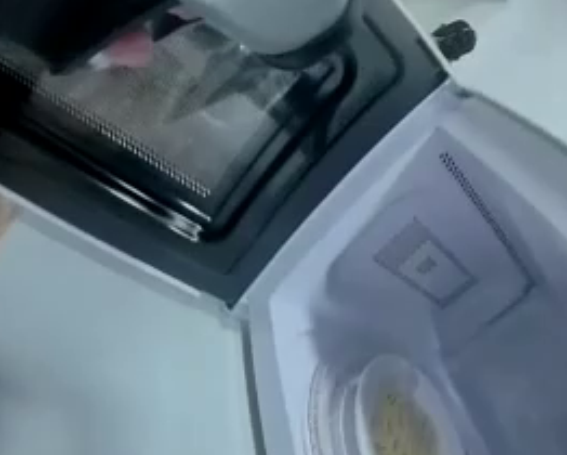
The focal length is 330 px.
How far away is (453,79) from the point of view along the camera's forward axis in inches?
7.66

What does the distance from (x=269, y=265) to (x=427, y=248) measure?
0.149m

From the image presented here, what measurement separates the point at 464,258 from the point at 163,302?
0.283m

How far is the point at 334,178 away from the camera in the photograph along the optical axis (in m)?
0.234

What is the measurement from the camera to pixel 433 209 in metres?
0.252

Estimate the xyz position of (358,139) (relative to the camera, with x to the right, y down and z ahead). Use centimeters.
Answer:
(4.6, -5.9, 22.0)

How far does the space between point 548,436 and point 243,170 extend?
0.385 metres

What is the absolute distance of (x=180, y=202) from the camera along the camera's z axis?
25.5 centimetres

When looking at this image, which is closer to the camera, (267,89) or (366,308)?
(267,89)

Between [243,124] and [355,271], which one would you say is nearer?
[243,124]

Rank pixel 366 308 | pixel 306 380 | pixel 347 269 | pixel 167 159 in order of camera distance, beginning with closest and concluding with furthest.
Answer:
1. pixel 306 380
2. pixel 167 159
3. pixel 347 269
4. pixel 366 308

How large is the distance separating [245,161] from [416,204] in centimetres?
12.8

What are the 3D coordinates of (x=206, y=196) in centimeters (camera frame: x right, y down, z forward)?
(-5.5, -2.3, 25.4)

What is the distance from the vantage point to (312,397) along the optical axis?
204mm

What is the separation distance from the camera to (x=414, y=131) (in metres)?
0.208

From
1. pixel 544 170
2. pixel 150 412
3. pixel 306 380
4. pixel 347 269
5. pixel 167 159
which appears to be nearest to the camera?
pixel 544 170

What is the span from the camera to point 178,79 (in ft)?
0.717

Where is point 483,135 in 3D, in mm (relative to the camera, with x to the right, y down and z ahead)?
(102, -56, 160)

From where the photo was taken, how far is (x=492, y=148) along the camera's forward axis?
5.92 inches

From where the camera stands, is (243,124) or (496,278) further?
(496,278)

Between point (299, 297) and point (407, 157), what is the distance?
138 millimetres

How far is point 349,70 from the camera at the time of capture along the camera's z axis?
202mm

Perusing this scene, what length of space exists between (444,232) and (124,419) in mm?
285
